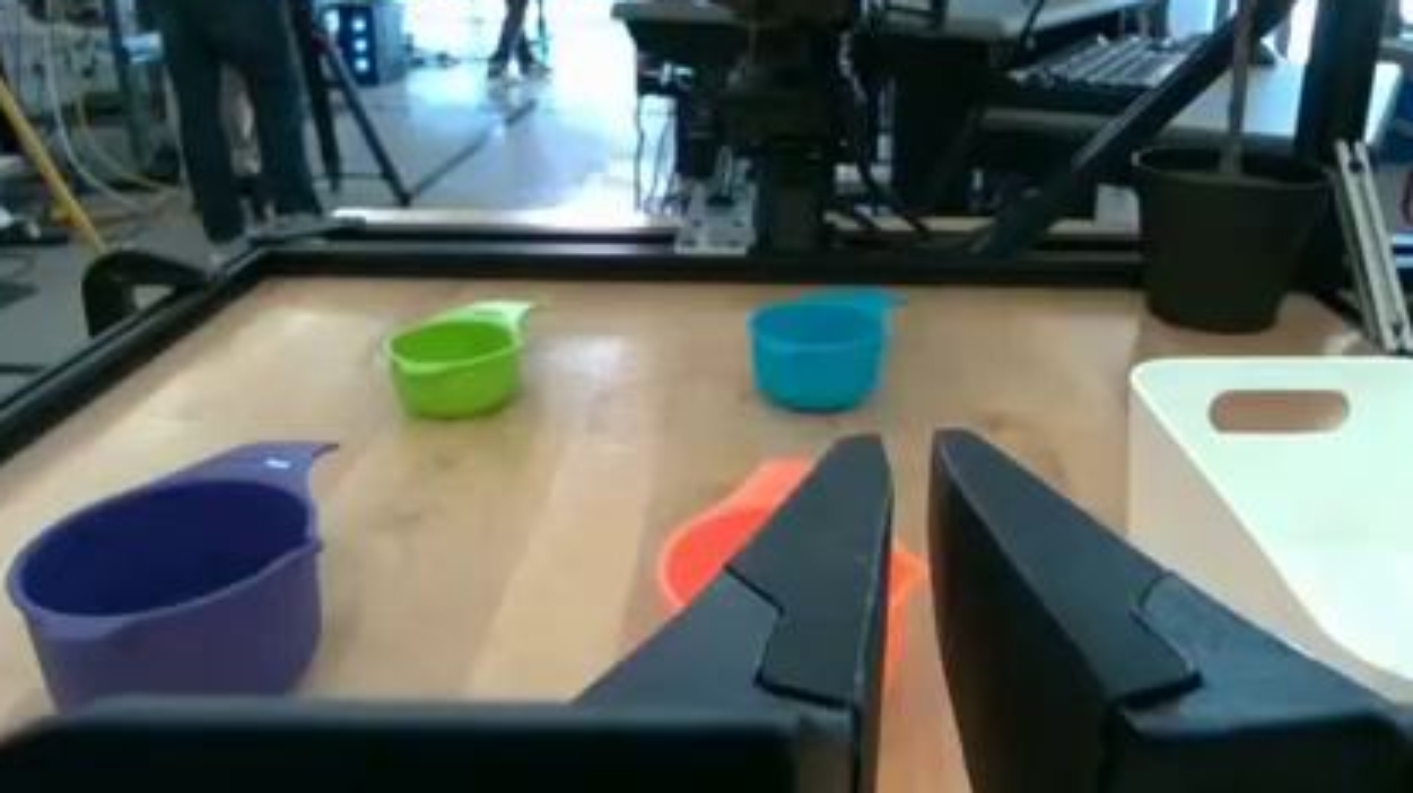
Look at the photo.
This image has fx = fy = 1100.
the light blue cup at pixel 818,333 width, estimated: 0.067 m
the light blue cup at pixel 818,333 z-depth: 0.599 m
